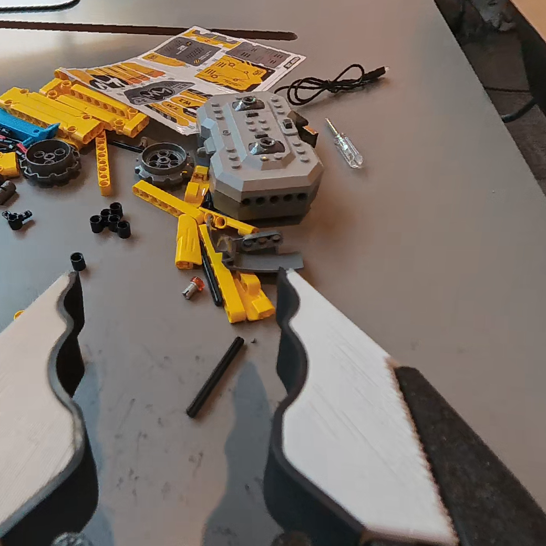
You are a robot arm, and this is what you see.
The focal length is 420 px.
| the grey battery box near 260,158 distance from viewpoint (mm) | 250 |
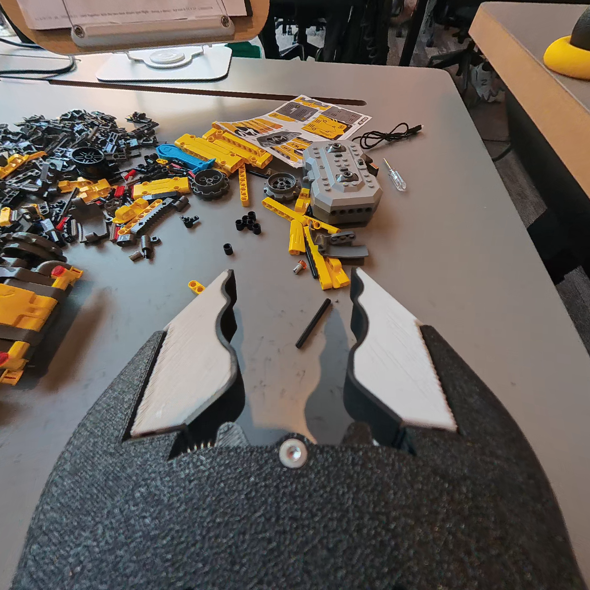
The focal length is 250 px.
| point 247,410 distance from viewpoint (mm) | 159 |
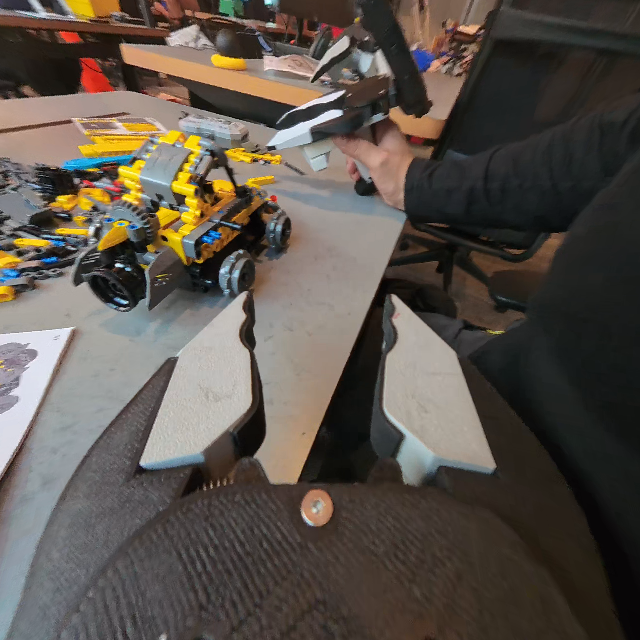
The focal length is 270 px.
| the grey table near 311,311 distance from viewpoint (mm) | 226 |
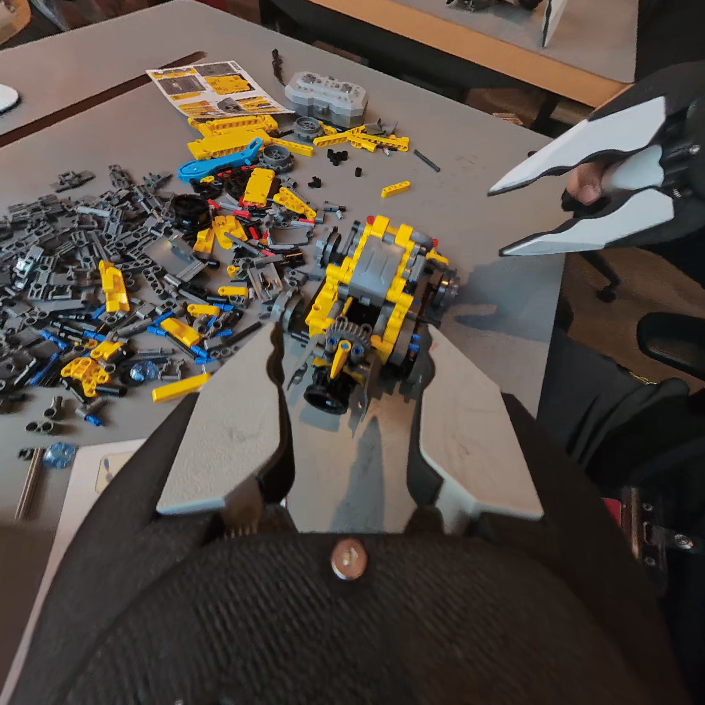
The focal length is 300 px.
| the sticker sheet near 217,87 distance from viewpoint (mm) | 414 |
